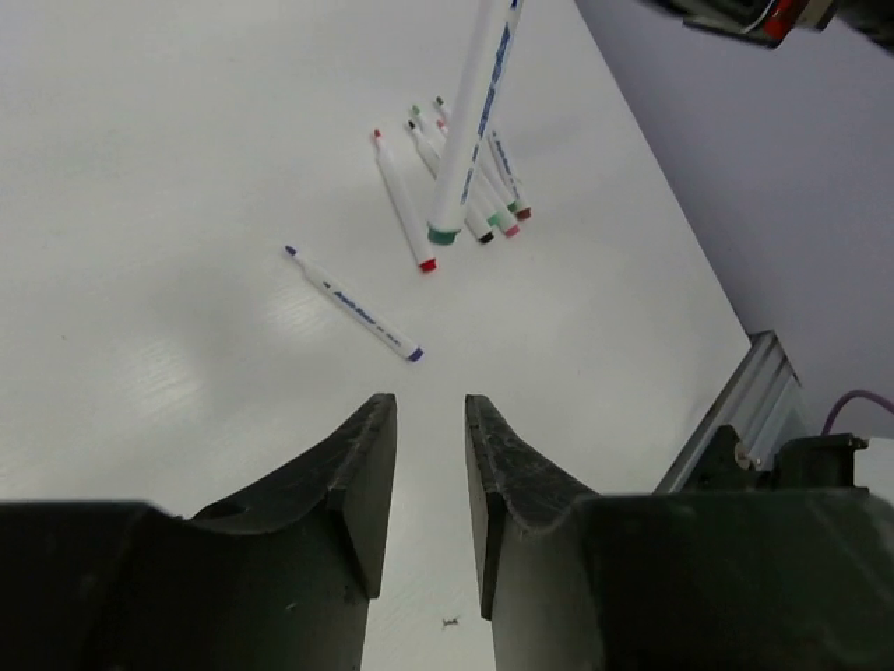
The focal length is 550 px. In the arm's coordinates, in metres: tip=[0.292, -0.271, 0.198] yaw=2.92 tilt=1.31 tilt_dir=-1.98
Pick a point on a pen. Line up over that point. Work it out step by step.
Pen: pixel (408, 350)
Where the gripper would land: (244, 474)
Error right in the picture ≈ 0.095 m
Error up in the picture ≈ 0.087 m
Picture right, in the arm's axes = (cos(yaw), sin(yaw)) = (cos(2.92), sin(2.92)) = (-0.976, 0.220)
Picture up, in the arm's axes = (-sin(yaw), cos(yaw)) = (-0.220, -0.976)
Move = error right × picture right + error up × picture up = 0.095 × (-0.976, 0.220) + 0.087 × (-0.220, -0.976) = (-0.112, -0.064) m
New position = tip + move = (0.292, -0.271) + (-0.112, -0.064) = (0.180, -0.335) m
Length of the move = √((-0.112)² + (-0.064)²) = 0.129 m
Lined up before the move (within 0.02 m)? 0.129 ≥ 0.02, so no
